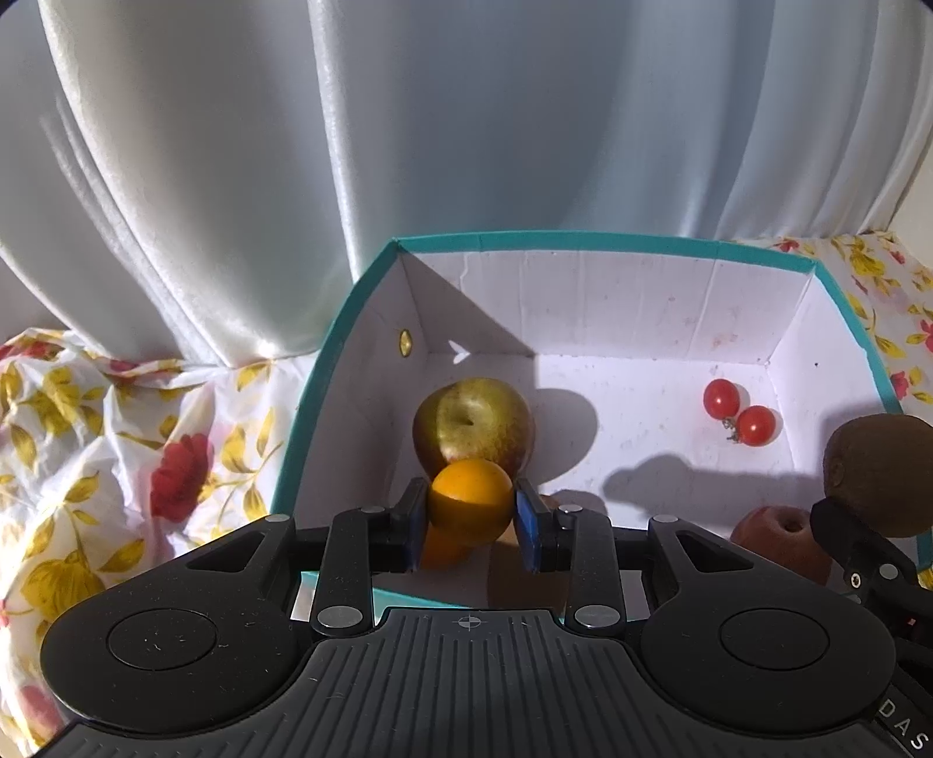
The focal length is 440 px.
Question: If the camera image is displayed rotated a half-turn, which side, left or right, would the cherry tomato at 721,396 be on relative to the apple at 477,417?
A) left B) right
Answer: A) left

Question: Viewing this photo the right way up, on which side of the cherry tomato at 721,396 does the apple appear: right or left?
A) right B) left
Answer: B) left

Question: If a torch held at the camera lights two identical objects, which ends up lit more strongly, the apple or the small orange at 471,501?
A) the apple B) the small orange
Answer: B) the small orange

